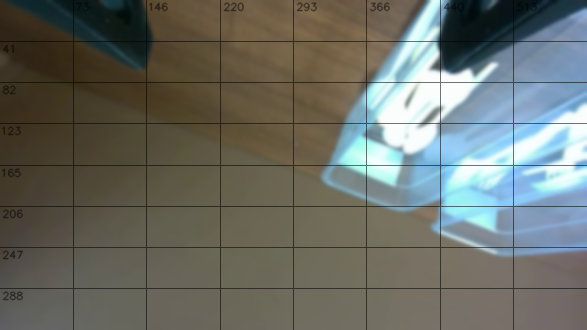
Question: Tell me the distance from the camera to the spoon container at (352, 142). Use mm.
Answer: Around 302 millimeters.

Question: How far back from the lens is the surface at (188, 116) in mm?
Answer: Roughly 577 millimeters.

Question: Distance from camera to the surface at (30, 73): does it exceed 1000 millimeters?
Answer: No.

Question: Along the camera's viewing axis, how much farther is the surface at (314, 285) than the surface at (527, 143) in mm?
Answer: Close to 211 millimeters.

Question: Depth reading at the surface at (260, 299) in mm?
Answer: Maybe 527 millimeters.

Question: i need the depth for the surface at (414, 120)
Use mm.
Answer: About 362 millimeters.

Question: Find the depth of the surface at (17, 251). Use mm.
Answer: Roughly 481 millimeters from the viewpoint.

